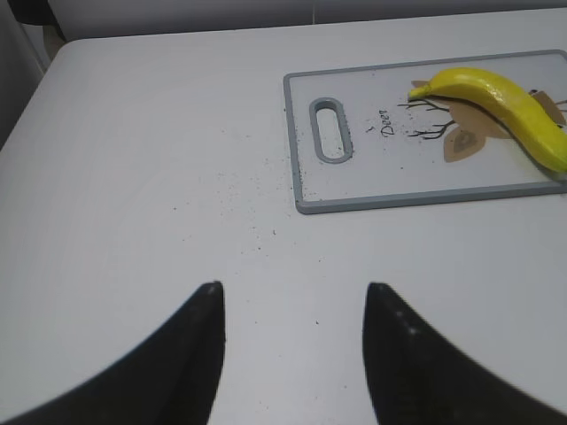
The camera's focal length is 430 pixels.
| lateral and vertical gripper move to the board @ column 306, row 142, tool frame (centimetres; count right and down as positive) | [+1.8, +3.6] |
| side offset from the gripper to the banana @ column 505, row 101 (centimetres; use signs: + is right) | +22.5 |
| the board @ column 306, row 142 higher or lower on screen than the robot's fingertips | higher |
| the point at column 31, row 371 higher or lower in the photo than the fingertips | lower |
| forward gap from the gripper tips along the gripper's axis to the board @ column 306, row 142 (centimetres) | 36.8 |
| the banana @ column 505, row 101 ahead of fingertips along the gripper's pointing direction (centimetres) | 36.6 |
